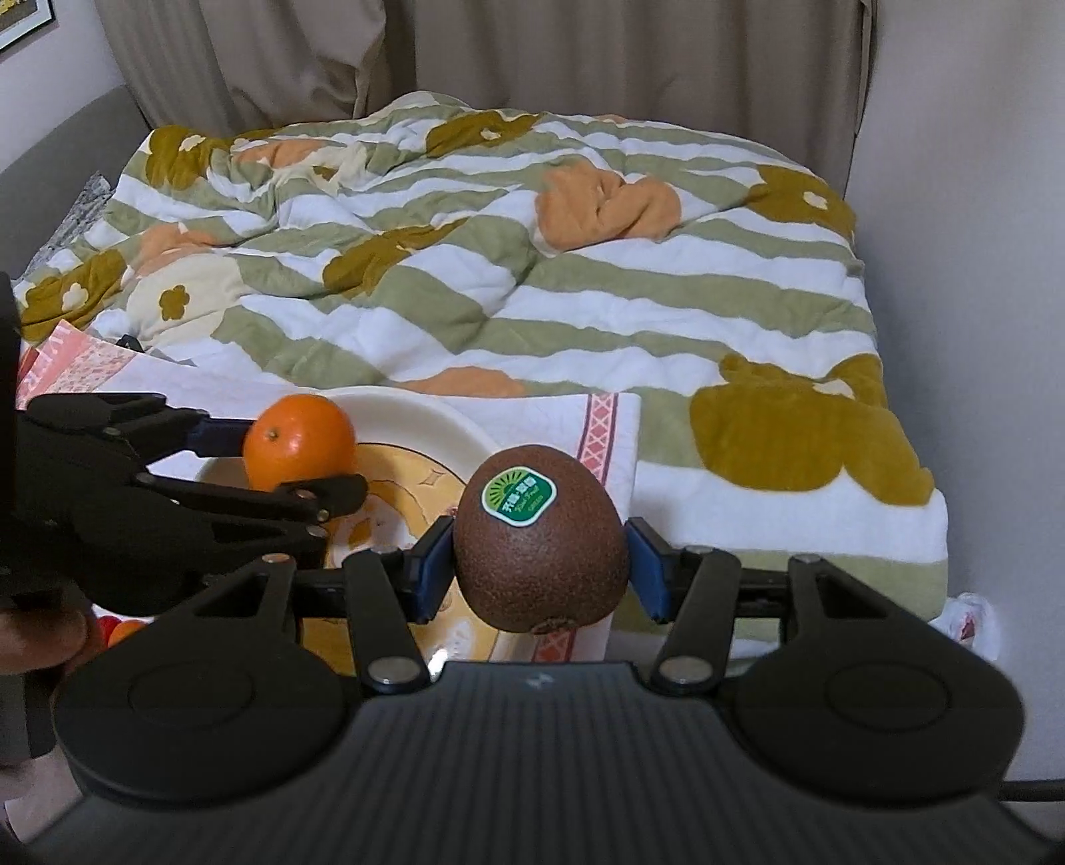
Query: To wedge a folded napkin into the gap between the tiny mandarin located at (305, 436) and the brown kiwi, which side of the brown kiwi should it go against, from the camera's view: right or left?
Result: left
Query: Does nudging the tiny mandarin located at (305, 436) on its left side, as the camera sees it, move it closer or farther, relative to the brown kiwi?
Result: closer
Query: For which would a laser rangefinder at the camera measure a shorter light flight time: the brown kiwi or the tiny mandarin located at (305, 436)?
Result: the brown kiwi
